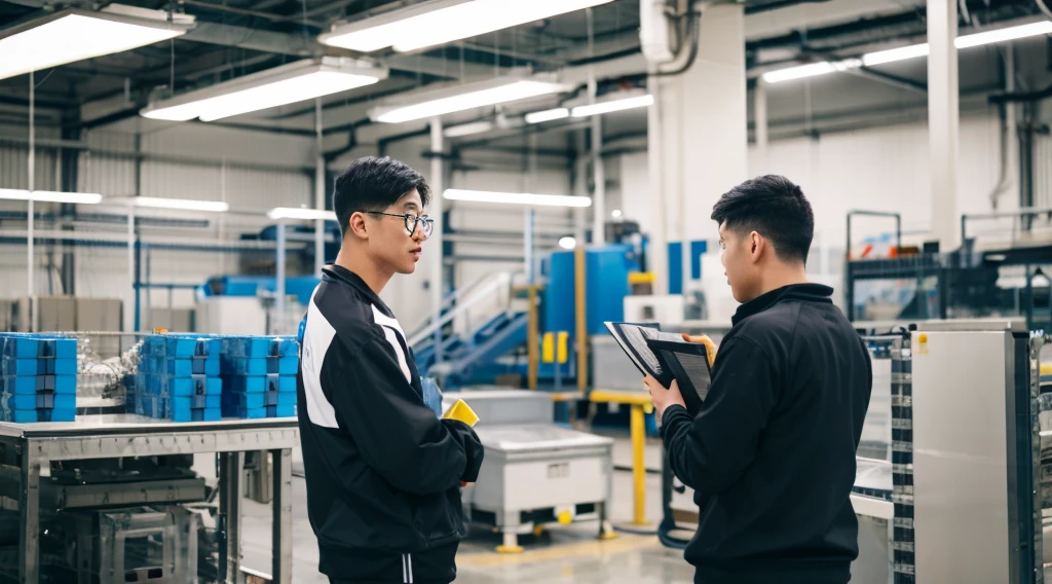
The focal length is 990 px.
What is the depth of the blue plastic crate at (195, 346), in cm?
409.0
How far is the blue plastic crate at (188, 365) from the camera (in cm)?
409.8
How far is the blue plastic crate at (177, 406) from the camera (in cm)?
410.2
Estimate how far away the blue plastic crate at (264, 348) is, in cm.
417.8
